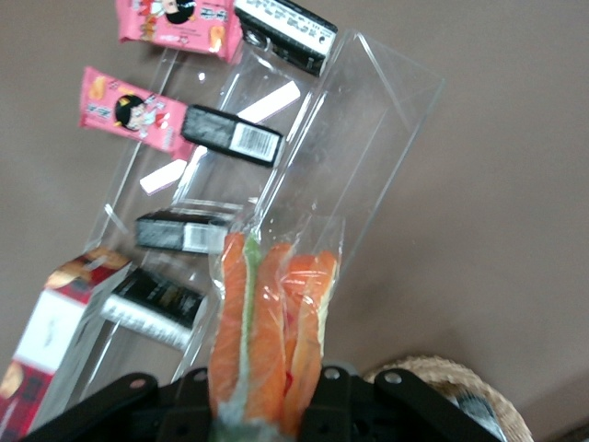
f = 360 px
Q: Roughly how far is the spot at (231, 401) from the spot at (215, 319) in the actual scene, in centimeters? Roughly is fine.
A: 22 cm
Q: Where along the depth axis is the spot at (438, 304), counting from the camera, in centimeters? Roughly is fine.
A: 43 cm
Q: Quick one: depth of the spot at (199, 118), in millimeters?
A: 260 mm
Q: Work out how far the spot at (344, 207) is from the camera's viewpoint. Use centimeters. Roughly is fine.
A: 41 cm
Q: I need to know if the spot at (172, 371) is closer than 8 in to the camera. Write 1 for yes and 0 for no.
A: 0
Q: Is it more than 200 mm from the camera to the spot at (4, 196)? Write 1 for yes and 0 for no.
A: 1
